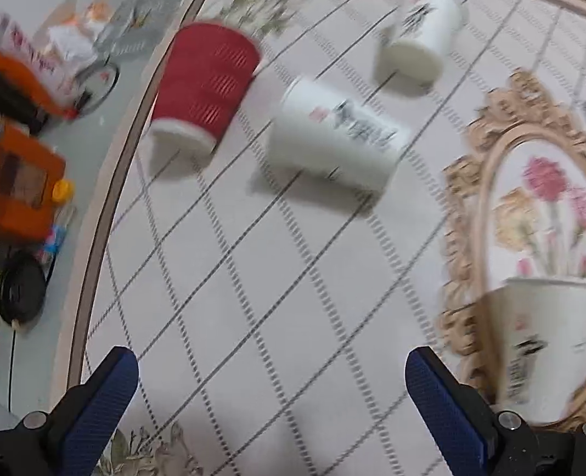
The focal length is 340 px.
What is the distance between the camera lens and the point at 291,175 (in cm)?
27.4

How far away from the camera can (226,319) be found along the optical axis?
0.812 ft

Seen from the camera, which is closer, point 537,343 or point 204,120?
point 537,343

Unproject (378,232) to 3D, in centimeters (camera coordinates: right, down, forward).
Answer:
(6.4, -0.5, 24.6)

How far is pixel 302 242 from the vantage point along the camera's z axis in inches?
10.03

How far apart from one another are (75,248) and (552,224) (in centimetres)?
45.4

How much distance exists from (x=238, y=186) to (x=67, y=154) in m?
0.263

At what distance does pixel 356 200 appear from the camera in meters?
0.257

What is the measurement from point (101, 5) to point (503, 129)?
615 millimetres

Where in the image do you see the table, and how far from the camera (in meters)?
(268, 292), 0.248 meters

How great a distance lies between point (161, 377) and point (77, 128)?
0.342 metres

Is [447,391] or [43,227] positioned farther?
[43,227]

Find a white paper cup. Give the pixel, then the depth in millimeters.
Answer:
(542,341), 152 millimeters

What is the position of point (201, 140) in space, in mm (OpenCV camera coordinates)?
(-74, -80, 261)

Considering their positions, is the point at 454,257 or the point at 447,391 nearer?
the point at 447,391

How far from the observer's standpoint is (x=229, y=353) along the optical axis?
0.783ft

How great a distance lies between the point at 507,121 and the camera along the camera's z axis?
0.827 feet

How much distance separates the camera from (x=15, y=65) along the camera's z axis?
27.2 cm

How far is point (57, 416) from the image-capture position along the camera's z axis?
61mm
